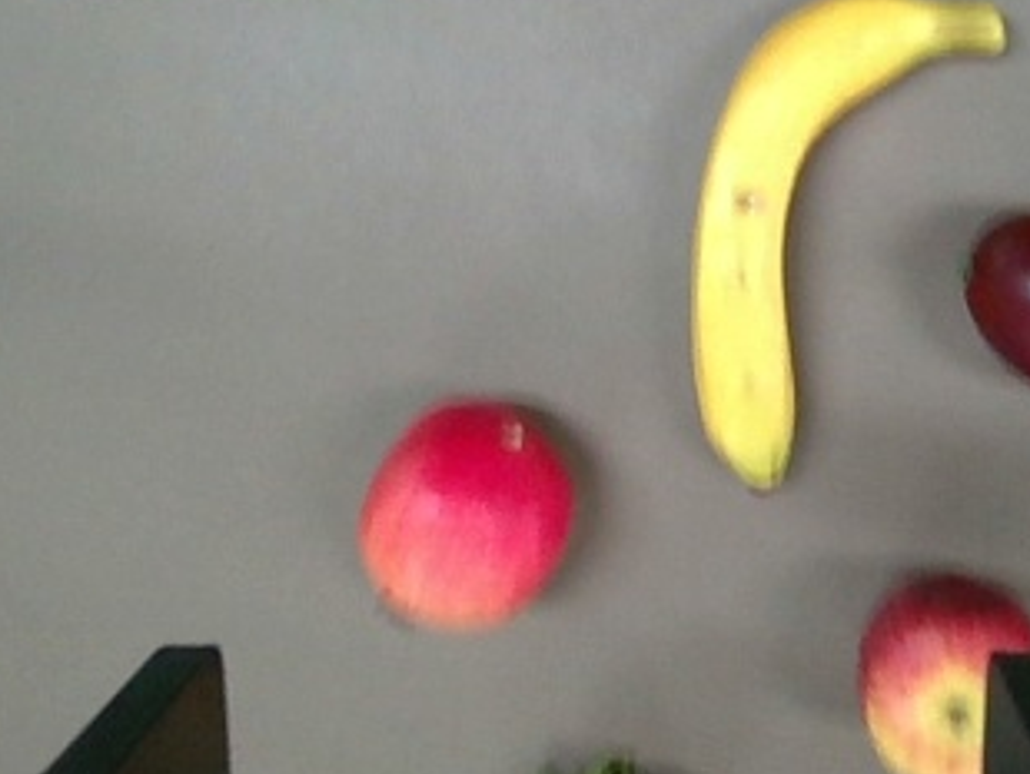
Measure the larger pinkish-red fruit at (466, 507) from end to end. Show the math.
Real size ≈ 8.0 cm
Endpoints: (466, 403), (466, 629)
Size in pixels = 629 - 403 = 226 px
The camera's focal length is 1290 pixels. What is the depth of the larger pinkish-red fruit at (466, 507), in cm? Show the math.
Distance = focal length * real size / size in pixels = 1290 * 8.0 / 226 = 45.7 cm
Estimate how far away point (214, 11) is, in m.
0.514
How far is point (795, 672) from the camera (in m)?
0.496
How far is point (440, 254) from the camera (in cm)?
50.6
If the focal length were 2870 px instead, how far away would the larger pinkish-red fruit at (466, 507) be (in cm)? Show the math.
Distance = focal length * real size / size in pixels = 2870 * 8.0 / 226 = 101.6 cm
